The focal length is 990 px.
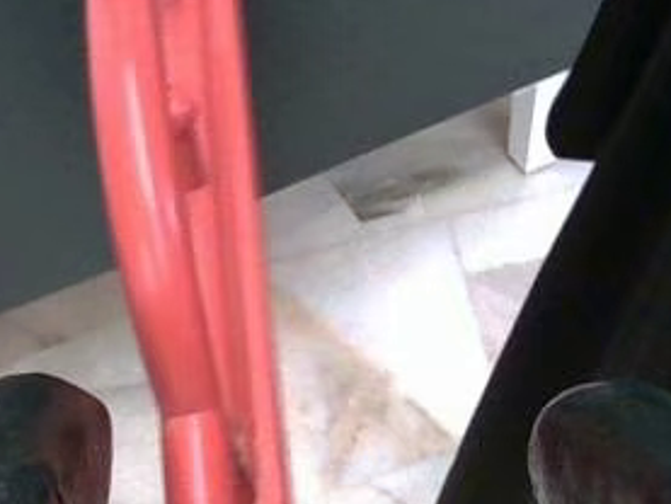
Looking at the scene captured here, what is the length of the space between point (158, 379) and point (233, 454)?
0.01m

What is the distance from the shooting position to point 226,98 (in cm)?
13.0

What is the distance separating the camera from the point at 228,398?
0.10 metres

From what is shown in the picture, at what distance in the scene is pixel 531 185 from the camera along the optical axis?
1.09 meters

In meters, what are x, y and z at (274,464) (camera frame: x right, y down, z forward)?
(-0.008, 0.027, 0.124)

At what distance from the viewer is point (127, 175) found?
9.5 cm

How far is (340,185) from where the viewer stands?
111.0 centimetres

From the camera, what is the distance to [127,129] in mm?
97

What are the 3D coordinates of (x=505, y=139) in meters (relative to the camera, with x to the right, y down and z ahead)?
(0.187, -0.122, 1.138)

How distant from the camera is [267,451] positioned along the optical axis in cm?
12.0

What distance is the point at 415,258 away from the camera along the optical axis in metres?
1.04

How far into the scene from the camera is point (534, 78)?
878 millimetres

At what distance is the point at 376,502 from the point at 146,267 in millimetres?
829

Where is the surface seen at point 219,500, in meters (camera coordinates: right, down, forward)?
(-0.011, 0.023, 0.091)
